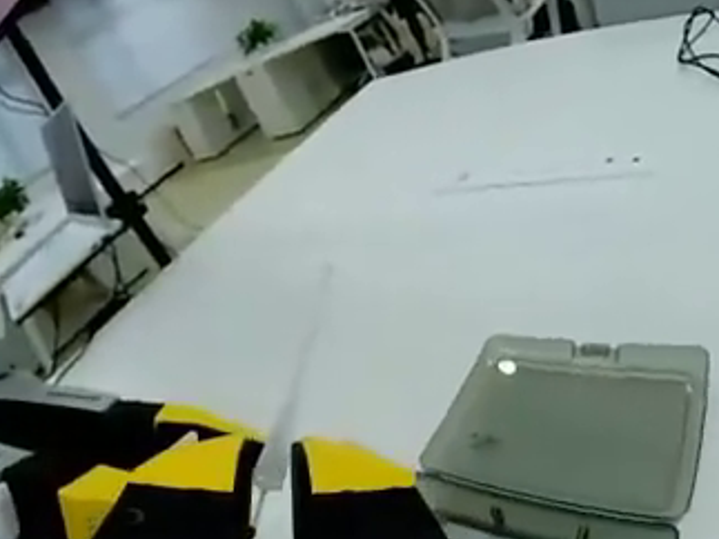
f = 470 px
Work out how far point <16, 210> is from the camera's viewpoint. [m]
2.467 metres
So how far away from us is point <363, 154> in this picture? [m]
0.803 metres
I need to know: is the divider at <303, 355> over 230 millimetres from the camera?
Yes
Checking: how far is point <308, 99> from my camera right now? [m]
3.920 metres
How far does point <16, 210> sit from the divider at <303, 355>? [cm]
299.2 centimetres
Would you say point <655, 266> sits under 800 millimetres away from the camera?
Yes
